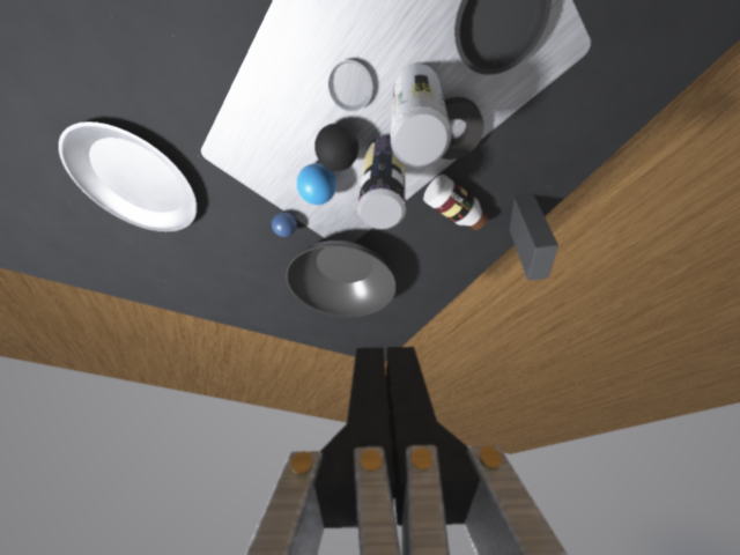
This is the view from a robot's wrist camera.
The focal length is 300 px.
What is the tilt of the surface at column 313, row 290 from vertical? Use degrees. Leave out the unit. 41
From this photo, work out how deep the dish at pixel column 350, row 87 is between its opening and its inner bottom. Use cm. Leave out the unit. 0.7
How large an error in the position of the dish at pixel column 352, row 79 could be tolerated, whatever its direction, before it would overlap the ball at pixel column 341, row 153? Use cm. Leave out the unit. 1.5
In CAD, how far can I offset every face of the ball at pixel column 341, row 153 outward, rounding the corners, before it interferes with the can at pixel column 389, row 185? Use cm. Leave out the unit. 1.0
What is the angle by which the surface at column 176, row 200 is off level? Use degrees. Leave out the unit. 2
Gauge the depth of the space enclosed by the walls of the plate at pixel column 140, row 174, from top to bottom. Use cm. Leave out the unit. 1.6
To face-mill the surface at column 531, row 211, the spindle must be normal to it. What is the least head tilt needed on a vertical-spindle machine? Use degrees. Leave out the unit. 90
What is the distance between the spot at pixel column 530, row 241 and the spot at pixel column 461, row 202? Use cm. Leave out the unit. 10.3
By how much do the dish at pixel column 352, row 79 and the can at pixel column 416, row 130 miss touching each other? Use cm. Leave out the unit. 2.4
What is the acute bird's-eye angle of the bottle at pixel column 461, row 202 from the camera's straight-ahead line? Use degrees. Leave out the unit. 59
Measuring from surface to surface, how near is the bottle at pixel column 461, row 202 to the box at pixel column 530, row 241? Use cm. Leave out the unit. 4.1
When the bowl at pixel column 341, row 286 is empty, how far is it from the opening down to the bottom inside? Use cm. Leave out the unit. 5.3
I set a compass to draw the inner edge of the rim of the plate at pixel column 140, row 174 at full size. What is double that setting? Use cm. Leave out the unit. 17.7
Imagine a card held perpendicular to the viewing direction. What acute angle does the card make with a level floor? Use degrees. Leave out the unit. 49
